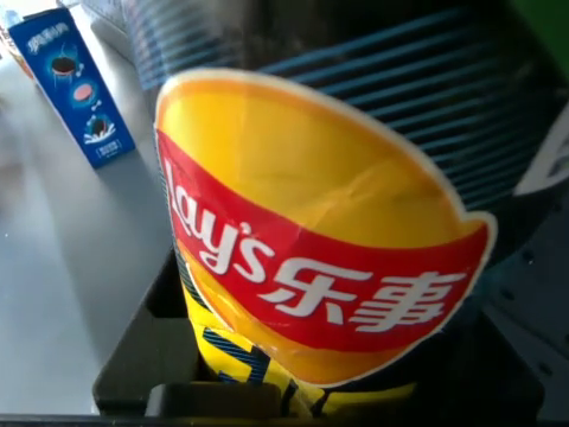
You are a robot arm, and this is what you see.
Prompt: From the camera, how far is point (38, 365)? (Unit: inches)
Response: 10.0 in

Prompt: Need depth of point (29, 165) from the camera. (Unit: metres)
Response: 0.425 m

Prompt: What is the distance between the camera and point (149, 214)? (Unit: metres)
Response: 0.341 m

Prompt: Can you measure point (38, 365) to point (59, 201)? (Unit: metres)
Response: 0.178 m

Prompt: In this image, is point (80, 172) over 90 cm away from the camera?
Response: no

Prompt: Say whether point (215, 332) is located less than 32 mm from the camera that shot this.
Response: no

